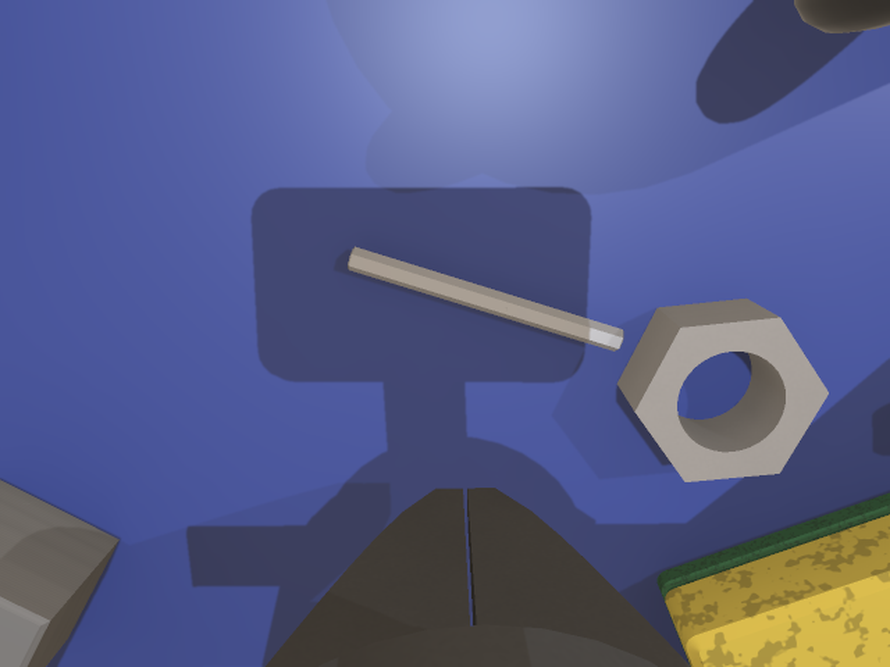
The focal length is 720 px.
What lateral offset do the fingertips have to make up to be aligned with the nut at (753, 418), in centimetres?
5.9 centimetres to the right.
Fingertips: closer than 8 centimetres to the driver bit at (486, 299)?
Yes.
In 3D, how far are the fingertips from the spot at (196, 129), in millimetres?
91 millimetres.
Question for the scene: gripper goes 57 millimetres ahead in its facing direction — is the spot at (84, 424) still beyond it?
No.
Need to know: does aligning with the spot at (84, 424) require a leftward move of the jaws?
Yes.
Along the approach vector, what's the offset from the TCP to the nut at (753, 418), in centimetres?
1.5 centimetres.
